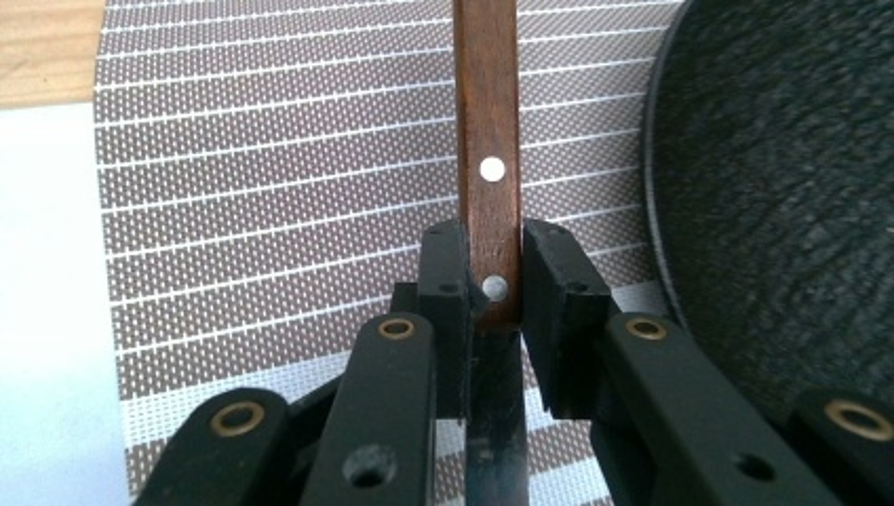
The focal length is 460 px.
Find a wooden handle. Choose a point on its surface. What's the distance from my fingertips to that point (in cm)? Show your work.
Where the fingertips would meet: at (487, 261), depth ≈ 11.2 cm
Wooden handle: at (486, 39), depth ≈ 10.0 cm
Forward = object depth - fingertip depth = 10.0 - 11.2 = -1.2 cm
Right of the fingertips ≈ -0.1 cm
Down from the fingertips ≈ -4.9 cm
Straight-line distance = √(forward² + right² + down²) = √((-1.2)² + (-0.1)² + (-4.9)²) = 5.0 cm
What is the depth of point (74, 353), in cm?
11.6
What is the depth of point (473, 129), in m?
0.097
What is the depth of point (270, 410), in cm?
5.8
